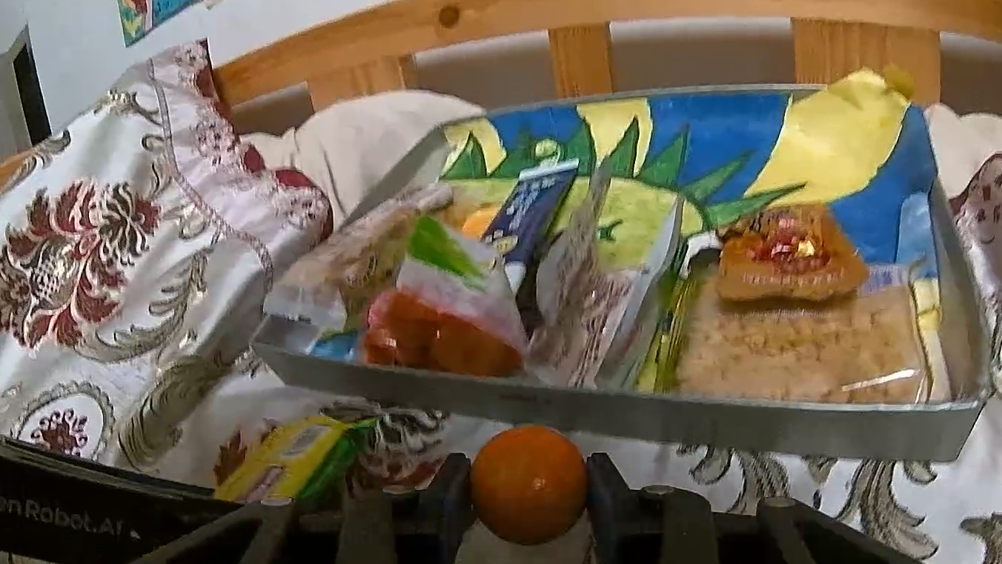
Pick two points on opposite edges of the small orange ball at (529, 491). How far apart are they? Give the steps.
True size ≈ 2.9 cm
Opposite edges: (529, 425), (529, 544)
Size in pixels = 544 - 425 = 119 px
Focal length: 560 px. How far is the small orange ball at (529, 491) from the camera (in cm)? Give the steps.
Depth = focal length * true size / size in pixels = 560 * 2.9 / 119 = 13.6 cm
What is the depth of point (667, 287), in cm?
23.8
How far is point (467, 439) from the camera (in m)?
0.23
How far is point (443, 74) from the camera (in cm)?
46.1
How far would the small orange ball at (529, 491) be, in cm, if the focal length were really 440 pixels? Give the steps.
Depth = focal length * true size / size in pixels = 440 * 2.9 / 119 = 10.7 cm
